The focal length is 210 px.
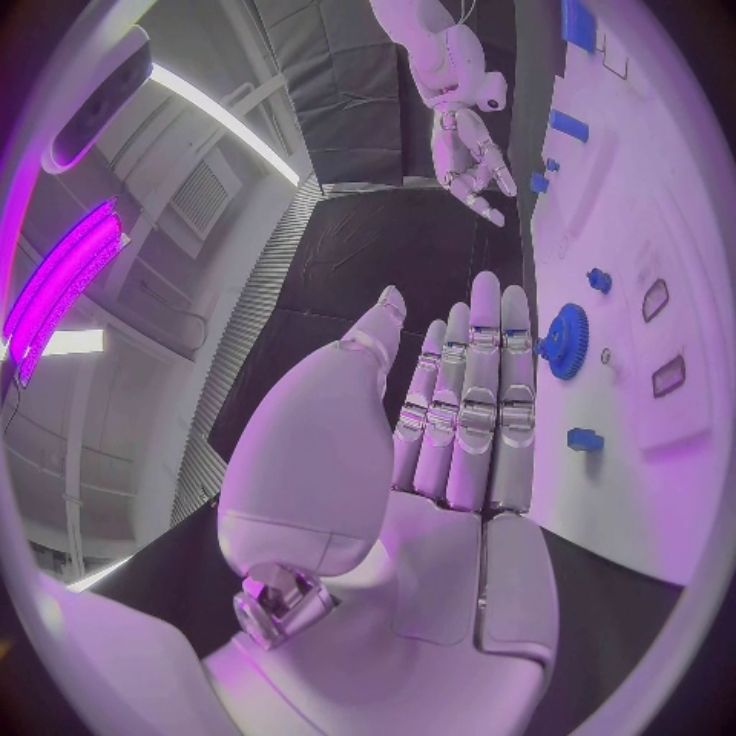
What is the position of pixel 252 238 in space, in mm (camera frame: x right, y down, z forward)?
(-1065, -941, 1551)

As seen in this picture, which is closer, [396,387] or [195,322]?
[396,387]

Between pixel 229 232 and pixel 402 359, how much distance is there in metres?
2.02

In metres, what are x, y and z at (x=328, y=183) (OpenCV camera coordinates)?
(-0.283, -0.994, 1.164)

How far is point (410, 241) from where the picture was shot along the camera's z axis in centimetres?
91.7

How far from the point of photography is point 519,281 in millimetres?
688

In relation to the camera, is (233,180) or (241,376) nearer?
(241,376)

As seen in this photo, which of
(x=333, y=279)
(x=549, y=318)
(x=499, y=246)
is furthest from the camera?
(x=333, y=279)

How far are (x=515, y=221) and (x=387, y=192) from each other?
0.72 m

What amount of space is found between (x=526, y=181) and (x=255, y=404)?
1.22 metres

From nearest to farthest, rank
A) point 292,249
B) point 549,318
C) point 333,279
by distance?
point 549,318, point 333,279, point 292,249

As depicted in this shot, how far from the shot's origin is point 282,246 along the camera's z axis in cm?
132.6

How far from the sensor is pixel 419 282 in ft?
2.78

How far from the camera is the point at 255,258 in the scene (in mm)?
1439

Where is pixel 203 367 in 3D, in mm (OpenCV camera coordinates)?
(-1332, -18, 1339)

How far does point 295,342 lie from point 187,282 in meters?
1.59

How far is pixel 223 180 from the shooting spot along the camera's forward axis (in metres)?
1.43

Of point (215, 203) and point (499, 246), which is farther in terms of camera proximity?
point (215, 203)

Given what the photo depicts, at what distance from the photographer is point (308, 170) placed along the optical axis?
1.57 metres

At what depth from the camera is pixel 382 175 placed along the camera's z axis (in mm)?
1043

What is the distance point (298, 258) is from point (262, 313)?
1.173ft

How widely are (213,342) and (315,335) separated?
3.431ft

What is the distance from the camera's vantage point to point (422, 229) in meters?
0.92
